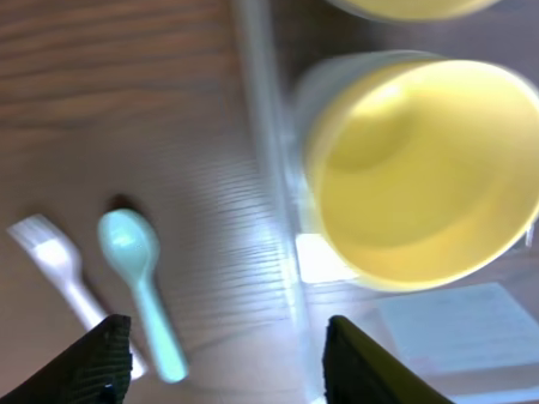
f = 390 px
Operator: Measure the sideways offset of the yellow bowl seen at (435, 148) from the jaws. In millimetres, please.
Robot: Should be 95 millimetres to the right.
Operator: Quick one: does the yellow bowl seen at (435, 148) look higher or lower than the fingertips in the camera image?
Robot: The yellow bowl seen at (435, 148) is higher in the camera image.
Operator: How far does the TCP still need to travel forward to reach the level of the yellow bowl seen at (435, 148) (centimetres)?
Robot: Estimated 9.2 centimetres.
